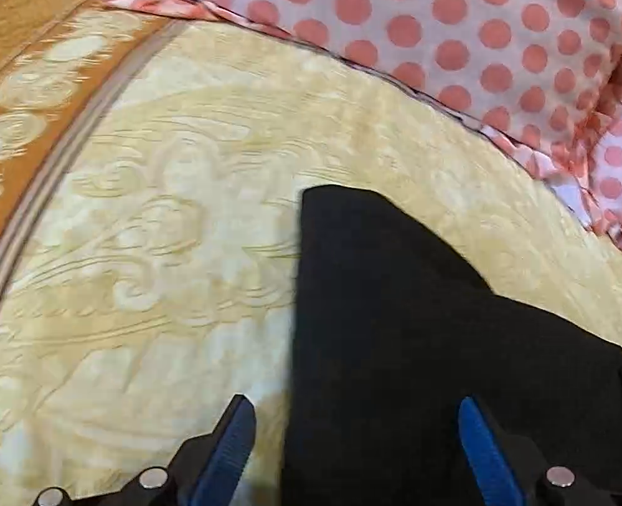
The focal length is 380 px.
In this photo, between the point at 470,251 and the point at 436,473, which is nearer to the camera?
the point at 436,473

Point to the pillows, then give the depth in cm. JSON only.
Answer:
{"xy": [517, 25], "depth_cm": 23.9}

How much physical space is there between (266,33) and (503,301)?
26.1cm

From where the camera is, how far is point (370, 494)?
104 mm

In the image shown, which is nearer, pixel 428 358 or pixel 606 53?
pixel 428 358

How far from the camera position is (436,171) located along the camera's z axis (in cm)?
24.2

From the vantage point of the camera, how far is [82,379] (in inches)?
4.06

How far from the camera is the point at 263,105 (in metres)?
0.212

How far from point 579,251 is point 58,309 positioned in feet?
1.207

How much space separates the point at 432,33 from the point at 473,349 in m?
0.241

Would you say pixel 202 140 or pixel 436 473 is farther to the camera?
pixel 202 140

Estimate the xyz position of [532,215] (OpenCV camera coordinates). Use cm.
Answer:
(17.6, -3.6, 27.1)

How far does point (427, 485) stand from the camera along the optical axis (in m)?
0.108

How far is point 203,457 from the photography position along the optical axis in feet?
0.254

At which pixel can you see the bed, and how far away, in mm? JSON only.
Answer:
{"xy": [144, 250], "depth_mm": 137}

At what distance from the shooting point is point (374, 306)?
0.145 metres

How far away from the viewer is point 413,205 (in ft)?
0.691

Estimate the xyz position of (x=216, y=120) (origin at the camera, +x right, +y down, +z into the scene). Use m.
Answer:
(-0.051, -0.071, 0.191)

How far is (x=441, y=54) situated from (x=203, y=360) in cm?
27.8
